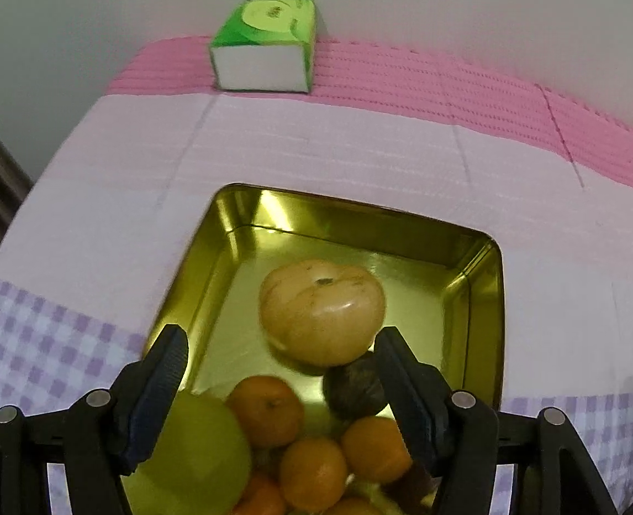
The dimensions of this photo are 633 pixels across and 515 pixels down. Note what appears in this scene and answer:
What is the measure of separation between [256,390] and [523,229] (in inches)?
9.37

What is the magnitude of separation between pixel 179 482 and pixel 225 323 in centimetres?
11.5

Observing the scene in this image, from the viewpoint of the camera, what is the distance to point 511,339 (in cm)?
20.4

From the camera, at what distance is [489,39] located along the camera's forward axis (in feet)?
1.067

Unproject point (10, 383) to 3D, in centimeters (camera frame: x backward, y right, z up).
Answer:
(-16.7, -22.9, -10.2)

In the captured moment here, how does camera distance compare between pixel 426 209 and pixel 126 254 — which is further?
pixel 426 209

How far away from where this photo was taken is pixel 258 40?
264 mm

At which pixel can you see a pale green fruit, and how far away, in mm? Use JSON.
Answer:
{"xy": [195, 464], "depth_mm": 104}

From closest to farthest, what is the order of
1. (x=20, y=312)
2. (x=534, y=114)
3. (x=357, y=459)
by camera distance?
(x=357, y=459) < (x=20, y=312) < (x=534, y=114)

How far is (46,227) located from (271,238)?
0.680ft

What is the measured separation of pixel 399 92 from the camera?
32.4 cm

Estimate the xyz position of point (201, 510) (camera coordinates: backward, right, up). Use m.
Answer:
(-0.096, -0.039, -0.096)

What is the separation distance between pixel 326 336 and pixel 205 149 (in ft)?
0.671

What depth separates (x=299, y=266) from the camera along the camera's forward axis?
0.174 m

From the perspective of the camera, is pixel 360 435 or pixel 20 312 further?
pixel 20 312

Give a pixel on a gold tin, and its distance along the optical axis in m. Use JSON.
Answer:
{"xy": [471, 265], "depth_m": 0.210}

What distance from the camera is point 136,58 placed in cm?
36.1

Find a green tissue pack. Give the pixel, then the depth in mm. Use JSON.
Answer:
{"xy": [264, 43], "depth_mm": 266}

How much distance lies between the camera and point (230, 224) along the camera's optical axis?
0.219 metres

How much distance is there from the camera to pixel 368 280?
0.535ft

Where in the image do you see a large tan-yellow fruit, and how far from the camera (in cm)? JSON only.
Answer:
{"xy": [322, 312], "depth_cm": 15.3}
